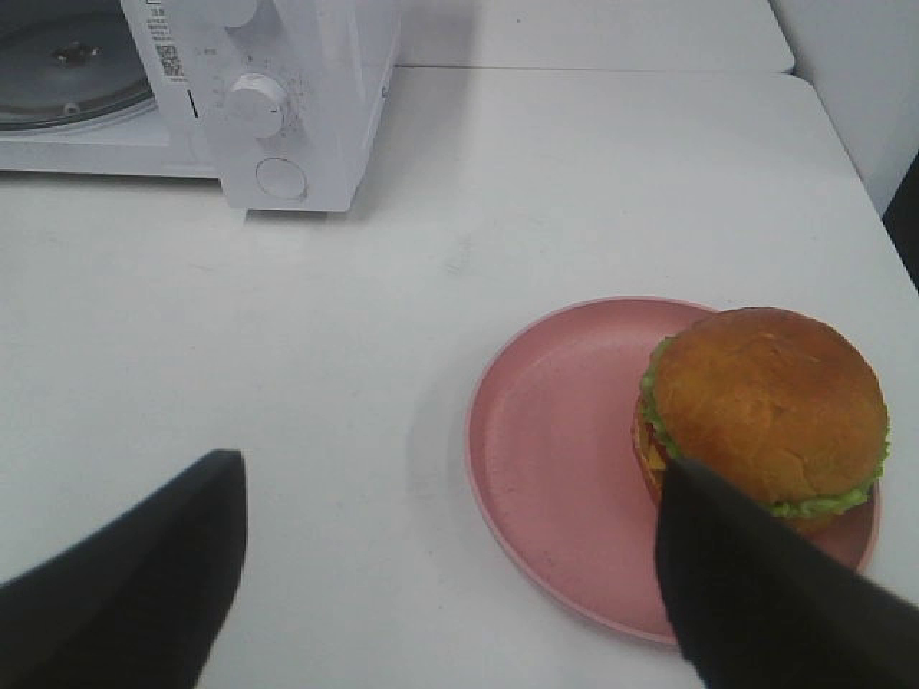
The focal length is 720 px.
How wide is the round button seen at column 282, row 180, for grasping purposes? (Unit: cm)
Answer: About 3.4 cm
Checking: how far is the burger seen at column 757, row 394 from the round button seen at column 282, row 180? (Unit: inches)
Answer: About 14.0 in
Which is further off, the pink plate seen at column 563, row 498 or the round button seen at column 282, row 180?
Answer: The round button
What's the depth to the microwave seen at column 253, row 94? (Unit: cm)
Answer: About 44.6 cm
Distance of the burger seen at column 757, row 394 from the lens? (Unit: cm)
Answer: About 29.4 cm
